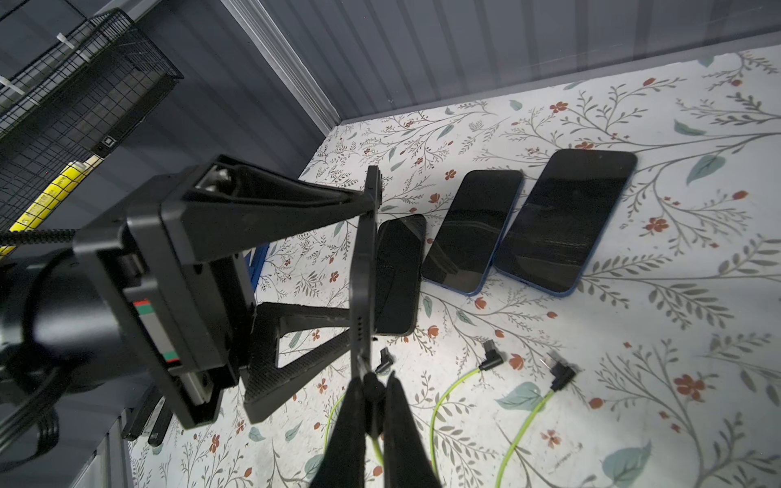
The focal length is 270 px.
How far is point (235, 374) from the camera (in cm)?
14.6
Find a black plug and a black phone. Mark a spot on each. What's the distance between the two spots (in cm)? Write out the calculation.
Black plug: at (494, 360), depth ≈ 22.6 cm
Black phone: at (402, 232), depth ≈ 35.7 cm
Gap across the image ≈ 12.0 cm
Depth gap = 35.7 - 22.6 = 13.1 cm
Distance = √(gap across the image² + depth gap²) = √(12.0² + 13.1²) = 17.8 cm
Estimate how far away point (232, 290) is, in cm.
14.6
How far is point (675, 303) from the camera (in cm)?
19.1
